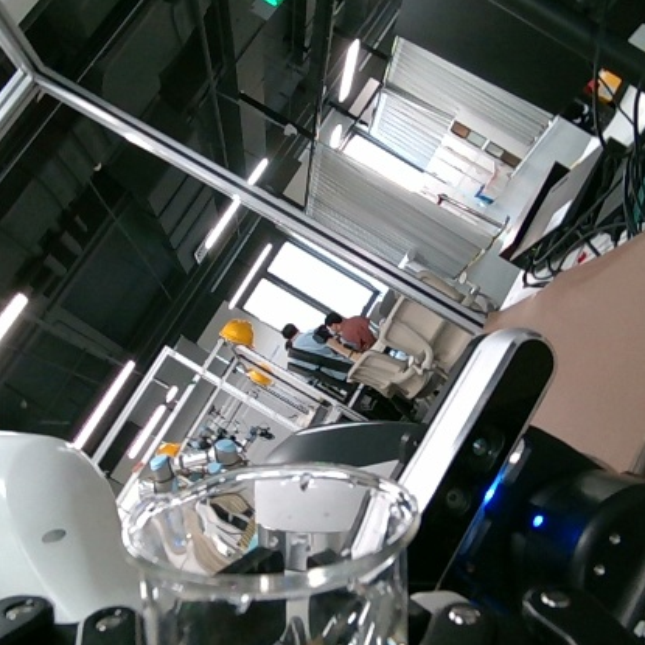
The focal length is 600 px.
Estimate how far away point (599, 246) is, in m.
0.935
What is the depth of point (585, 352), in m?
0.717
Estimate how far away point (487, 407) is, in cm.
18.3
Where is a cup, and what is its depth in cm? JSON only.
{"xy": [327, 541], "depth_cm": 12.8}
